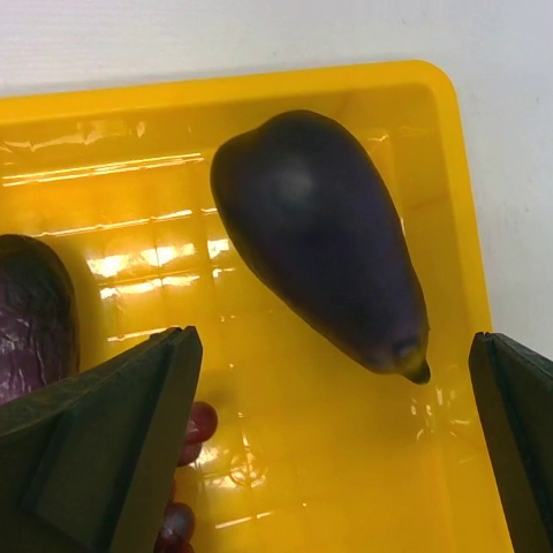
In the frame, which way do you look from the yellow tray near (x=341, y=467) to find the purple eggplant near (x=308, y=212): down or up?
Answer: Up.
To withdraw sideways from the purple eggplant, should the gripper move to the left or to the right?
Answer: Right.
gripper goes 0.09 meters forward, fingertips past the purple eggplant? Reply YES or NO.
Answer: YES.
